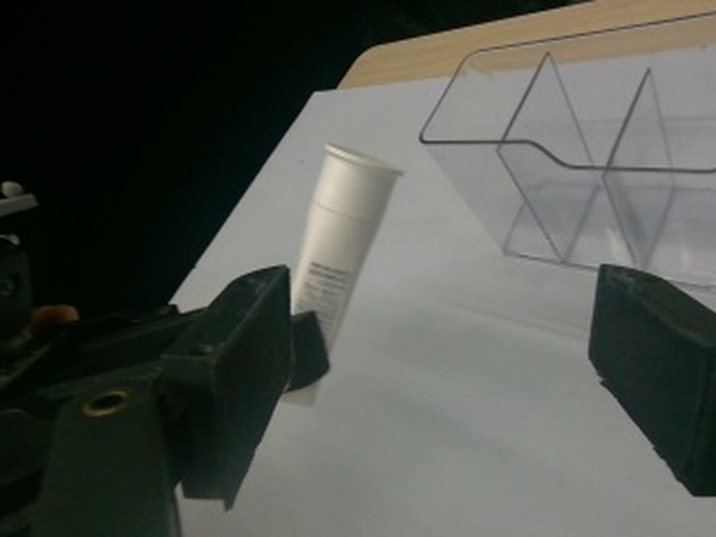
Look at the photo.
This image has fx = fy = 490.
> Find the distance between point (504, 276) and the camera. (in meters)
0.282 m
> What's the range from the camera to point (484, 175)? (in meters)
0.221 m
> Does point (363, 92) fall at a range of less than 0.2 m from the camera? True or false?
false
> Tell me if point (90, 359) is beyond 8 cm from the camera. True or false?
true
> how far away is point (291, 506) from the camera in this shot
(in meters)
0.288 m
